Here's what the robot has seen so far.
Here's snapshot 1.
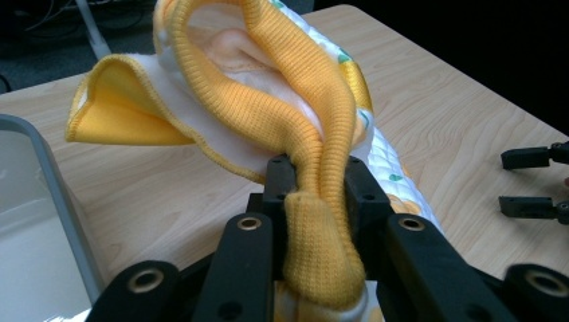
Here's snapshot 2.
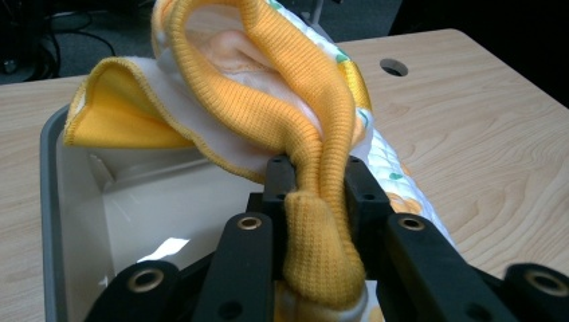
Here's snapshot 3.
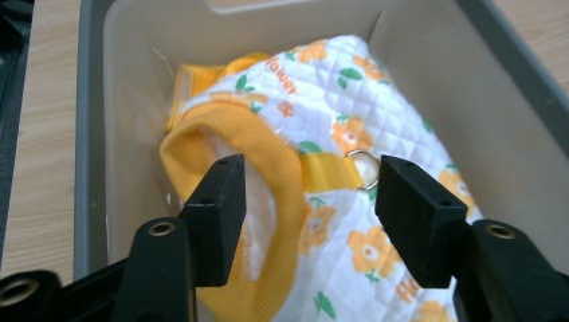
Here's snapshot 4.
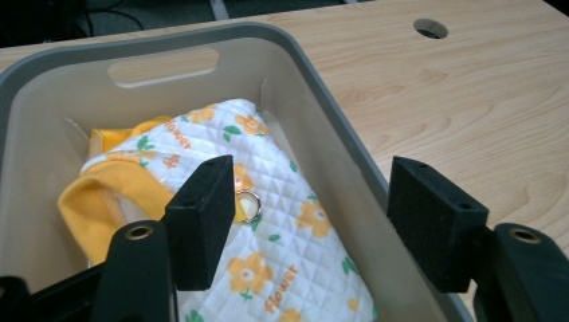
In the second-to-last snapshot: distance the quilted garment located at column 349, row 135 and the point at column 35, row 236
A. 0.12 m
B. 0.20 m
B.
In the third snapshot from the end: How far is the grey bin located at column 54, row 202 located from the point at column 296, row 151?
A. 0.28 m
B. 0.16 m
B.
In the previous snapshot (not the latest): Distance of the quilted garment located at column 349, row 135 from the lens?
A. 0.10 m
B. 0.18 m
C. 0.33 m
B.
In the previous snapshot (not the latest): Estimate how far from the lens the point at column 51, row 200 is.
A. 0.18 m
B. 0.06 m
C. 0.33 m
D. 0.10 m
A.
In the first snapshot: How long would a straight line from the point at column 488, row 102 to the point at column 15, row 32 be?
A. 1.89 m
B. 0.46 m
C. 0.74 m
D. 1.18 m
A.
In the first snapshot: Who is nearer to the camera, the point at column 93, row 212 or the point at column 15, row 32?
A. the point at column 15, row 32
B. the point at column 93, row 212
B.
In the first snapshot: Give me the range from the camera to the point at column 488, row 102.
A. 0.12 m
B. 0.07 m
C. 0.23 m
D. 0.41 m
D.
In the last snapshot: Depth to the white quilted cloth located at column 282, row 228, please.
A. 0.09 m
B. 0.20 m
B.
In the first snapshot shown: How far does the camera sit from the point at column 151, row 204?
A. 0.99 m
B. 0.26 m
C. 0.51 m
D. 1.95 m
B.
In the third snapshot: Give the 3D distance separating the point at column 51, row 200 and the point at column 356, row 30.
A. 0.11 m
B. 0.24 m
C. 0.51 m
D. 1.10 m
B.
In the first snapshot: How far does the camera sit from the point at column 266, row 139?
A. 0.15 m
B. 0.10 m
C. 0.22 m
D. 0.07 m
B.
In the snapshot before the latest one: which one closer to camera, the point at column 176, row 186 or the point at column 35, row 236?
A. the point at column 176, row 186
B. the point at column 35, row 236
A.
